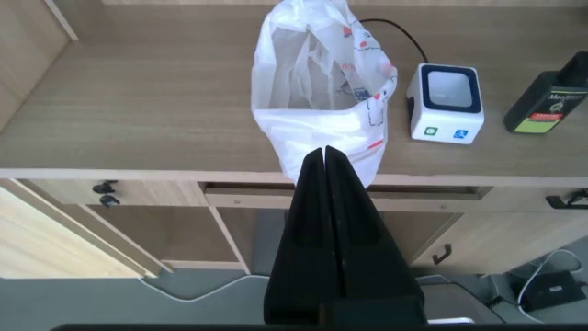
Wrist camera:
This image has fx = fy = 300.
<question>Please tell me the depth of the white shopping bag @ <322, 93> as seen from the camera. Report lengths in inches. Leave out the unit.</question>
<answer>21.3</answer>
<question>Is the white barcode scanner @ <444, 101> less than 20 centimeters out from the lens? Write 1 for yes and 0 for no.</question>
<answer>0</answer>
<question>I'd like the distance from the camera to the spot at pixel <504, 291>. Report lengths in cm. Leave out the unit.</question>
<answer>102.9</answer>
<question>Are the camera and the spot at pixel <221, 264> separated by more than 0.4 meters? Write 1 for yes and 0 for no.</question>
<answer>1</answer>
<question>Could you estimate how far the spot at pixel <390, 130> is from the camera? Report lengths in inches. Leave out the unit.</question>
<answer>19.6</answer>
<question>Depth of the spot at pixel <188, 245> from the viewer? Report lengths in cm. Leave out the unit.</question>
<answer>100.8</answer>
